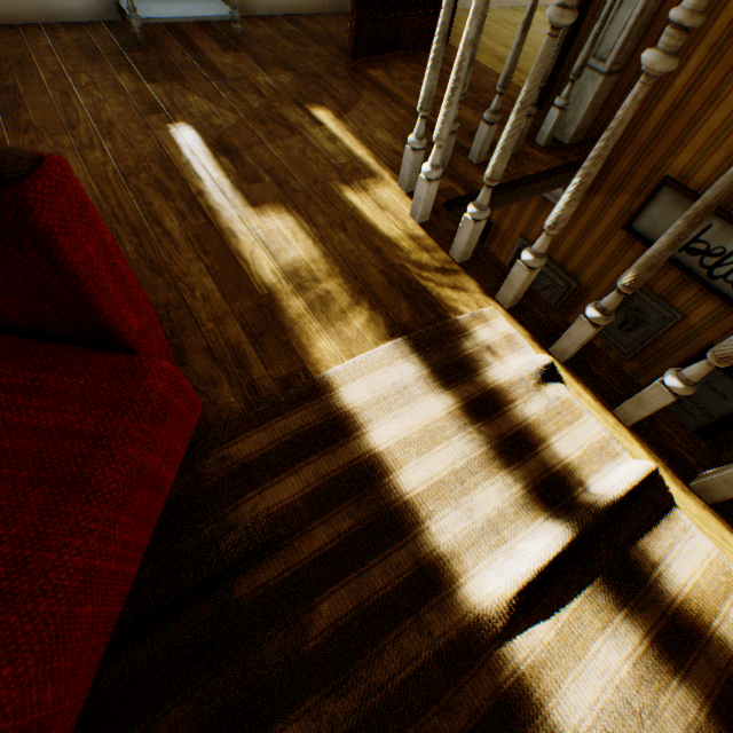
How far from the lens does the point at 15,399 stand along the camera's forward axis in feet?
2.13

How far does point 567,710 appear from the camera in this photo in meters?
0.92

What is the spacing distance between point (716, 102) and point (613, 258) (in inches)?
42.7

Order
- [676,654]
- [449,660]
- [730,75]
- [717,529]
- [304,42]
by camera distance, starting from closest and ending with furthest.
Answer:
[449,660] → [676,654] → [717,529] → [730,75] → [304,42]

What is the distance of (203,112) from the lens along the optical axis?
232cm

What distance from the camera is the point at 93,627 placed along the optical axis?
0.59 m

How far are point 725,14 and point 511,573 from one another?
10.4 feet

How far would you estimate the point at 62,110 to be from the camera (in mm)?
2137

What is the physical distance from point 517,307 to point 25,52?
3.59m

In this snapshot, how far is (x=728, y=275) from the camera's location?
2455 millimetres

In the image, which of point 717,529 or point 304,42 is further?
point 304,42

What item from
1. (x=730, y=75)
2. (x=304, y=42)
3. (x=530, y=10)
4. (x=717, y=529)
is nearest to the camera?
(x=717, y=529)

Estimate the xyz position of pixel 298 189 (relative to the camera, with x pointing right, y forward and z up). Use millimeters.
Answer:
(-373, 2006, 968)

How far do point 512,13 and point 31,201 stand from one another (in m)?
6.31

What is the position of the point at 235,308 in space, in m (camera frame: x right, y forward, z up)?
(-0.54, 1.50, 0.24)

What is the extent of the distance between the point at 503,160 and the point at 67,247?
4.80 ft

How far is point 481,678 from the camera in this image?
92 cm

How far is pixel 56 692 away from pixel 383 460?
33.4 inches

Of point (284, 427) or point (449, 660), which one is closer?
point (449, 660)

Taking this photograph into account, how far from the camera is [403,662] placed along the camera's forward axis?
2.99 feet

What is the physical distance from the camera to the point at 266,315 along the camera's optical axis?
1505mm

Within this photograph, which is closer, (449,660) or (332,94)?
(449,660)

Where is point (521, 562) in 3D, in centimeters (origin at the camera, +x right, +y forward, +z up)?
(45, 106, -57)
